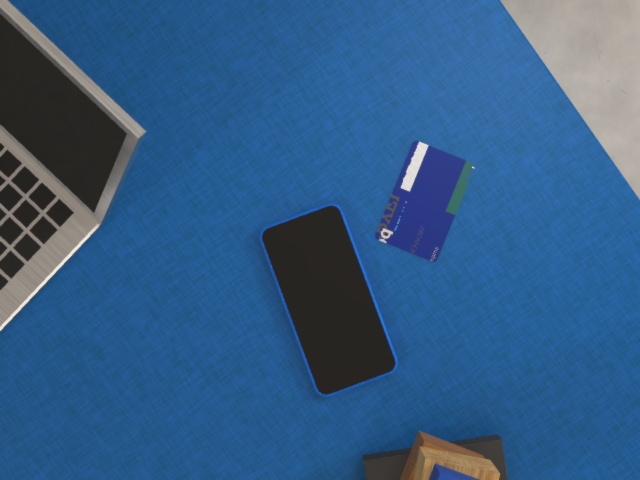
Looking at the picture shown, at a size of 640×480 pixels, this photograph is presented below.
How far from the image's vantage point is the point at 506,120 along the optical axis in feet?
3.464

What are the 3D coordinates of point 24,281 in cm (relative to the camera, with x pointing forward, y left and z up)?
(104.5, 23.6, -3.3)

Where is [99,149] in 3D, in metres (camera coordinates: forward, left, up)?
(0.934, 0.157, 0.065)

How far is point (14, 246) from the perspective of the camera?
3.426ft

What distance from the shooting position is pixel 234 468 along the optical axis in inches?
41.69

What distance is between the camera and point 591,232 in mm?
1057

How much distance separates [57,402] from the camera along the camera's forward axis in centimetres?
105.8

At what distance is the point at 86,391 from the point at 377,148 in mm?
307

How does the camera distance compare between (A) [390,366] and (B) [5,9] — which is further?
(A) [390,366]

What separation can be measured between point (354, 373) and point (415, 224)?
0.130 metres

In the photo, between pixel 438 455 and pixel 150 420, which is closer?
pixel 438 455

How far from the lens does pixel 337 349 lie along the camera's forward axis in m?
1.050

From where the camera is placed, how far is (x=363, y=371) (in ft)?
3.444

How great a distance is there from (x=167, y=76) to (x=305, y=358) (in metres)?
0.253

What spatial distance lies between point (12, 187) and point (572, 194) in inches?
17.70

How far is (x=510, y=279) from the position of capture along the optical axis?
3.469 feet
